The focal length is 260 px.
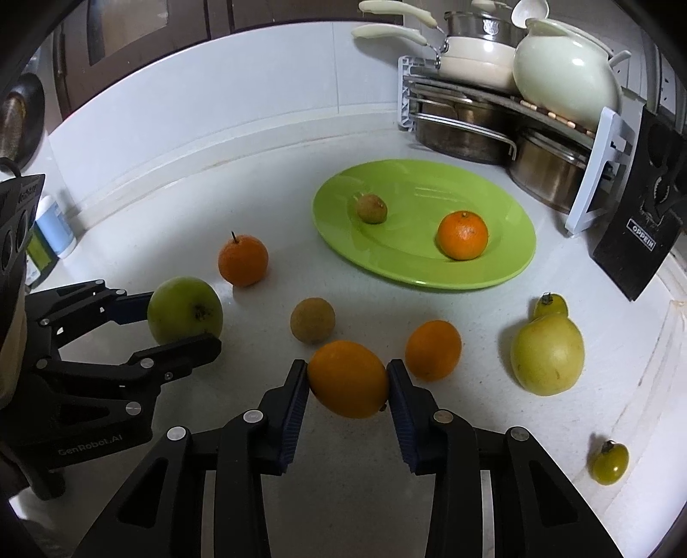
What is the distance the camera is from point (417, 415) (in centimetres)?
7.6

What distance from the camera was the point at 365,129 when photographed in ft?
1.487

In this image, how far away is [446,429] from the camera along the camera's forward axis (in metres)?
0.066

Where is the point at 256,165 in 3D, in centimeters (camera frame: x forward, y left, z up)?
(37.2, 14.7, 20.7)

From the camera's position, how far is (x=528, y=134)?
0.247 m

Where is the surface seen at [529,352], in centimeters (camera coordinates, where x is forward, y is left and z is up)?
(11.6, -9.8, -3.1)

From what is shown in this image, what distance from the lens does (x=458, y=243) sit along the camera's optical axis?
18.4 cm

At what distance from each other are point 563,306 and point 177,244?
14.43 inches

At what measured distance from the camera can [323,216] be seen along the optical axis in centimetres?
22.6

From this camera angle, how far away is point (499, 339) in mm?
158

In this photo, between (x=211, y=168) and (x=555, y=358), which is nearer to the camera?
(x=555, y=358)

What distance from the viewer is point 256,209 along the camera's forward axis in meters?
0.279

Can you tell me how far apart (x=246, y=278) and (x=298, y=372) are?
112 millimetres

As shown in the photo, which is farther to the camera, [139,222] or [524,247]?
[139,222]

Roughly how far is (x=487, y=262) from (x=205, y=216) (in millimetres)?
306

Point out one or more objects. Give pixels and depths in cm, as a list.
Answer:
- green plate (507, 266): 17.7 cm
- yellow-green pear-like fruit (547, 354): 10.7 cm
- smaller orange (434, 350): 13.1 cm
- small brownish fruit (372, 208): 22.4 cm
- round brown fruit (312, 320): 15.1 cm
- white counter (301, 163): 36.0 cm

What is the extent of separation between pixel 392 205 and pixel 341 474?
23.9cm

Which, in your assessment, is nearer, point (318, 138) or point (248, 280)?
point (248, 280)
